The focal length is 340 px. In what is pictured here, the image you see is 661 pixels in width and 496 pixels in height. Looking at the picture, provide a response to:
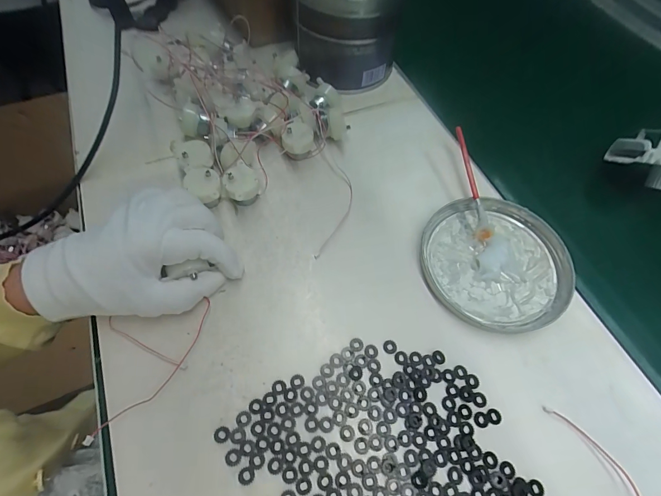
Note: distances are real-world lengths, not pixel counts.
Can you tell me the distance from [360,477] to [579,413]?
0.169 m

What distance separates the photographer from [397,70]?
452 millimetres

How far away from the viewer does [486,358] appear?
26.7 cm

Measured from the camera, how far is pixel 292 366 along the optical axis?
0.257m

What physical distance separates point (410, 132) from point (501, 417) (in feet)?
0.969

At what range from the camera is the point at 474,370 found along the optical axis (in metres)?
0.262

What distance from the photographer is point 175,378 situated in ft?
0.802

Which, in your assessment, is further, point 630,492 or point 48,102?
point 48,102

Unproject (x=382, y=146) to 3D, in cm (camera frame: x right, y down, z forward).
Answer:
(5.9, -11.5, 38.9)

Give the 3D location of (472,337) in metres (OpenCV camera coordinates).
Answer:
(0.116, 0.072, 0.275)

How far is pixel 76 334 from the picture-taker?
457mm

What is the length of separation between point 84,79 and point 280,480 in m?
0.603

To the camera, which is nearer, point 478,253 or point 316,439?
point 316,439

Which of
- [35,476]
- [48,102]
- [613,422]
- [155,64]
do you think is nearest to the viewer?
[35,476]

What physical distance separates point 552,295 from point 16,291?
419 mm

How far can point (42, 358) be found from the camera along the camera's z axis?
43.7 centimetres

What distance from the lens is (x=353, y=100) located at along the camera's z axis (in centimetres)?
41.0

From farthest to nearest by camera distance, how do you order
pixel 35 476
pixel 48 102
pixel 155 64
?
pixel 48 102
pixel 155 64
pixel 35 476

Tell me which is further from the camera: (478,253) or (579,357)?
(478,253)

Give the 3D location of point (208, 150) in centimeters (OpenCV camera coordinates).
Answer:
(-11.5, -9.2, 32.2)

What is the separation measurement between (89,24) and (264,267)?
1.504 ft

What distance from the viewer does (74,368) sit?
45.3 centimetres

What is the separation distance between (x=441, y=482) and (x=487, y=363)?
92 mm
